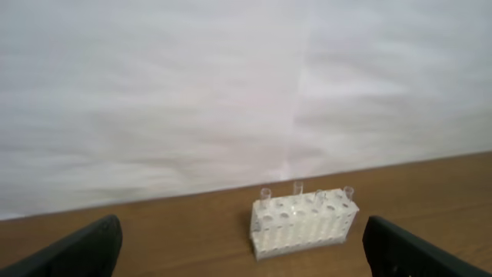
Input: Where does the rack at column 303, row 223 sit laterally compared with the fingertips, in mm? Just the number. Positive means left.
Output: -96
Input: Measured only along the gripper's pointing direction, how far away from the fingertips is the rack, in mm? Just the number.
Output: 240
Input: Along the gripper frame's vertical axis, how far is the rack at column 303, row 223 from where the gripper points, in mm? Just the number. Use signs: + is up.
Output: -235
